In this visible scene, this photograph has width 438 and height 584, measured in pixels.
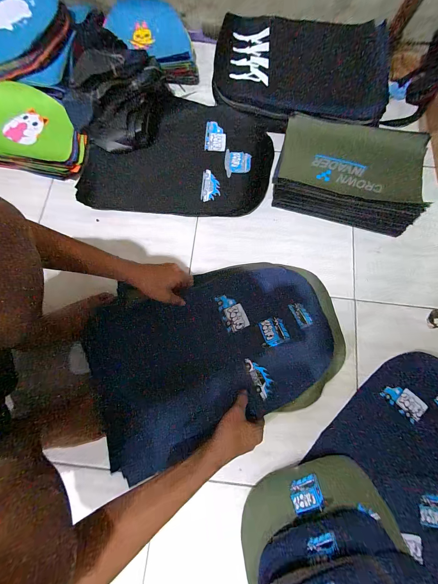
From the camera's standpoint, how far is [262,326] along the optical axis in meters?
0.528

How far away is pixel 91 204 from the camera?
1.957 ft

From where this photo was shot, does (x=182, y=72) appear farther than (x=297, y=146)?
Yes

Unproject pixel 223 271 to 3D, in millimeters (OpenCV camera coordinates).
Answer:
(12, -52, 563)

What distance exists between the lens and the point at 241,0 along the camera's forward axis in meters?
0.655

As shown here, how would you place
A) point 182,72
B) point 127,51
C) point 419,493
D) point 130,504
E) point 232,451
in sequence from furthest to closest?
1. point 182,72
2. point 127,51
3. point 419,493
4. point 232,451
5. point 130,504

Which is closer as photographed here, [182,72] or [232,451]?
[232,451]

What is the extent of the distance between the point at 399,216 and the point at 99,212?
72.5 cm

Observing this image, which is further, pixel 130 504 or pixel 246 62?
pixel 246 62

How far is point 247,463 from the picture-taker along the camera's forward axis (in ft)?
1.591

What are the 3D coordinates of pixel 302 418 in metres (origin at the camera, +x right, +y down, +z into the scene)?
(0.178, 0.265, 0.495)

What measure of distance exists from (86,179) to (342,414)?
2.711ft

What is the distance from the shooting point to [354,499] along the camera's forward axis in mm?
463

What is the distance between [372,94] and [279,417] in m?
0.783

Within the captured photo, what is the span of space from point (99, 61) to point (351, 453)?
40.38 inches

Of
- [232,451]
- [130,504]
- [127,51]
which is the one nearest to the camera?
[130,504]

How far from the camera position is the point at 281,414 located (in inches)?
19.79

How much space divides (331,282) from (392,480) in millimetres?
417

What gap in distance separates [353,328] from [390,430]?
213 millimetres

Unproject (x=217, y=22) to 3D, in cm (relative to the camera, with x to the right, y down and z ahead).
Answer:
(-0.3, -85.2, 69.8)

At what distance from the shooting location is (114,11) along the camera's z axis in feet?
2.141

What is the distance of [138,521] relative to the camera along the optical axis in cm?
32.1

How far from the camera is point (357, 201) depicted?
1.659 ft
